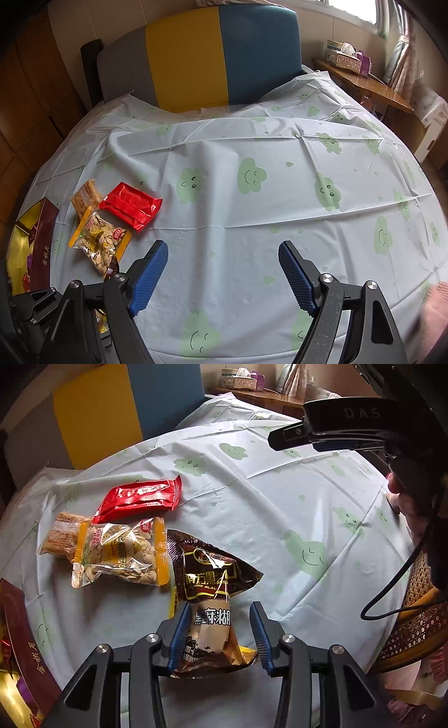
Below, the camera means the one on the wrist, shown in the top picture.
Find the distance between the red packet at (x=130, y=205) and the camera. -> Approximately 23.0 centimeters.
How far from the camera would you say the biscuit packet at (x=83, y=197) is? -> Around 23.8 centimeters.
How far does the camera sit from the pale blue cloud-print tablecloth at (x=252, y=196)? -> Maybe 23.6 centimeters.
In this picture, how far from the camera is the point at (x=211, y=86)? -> 70.2 centimeters from the camera.
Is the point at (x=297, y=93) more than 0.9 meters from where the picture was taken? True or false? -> False.
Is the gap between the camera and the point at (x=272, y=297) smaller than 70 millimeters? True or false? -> False.
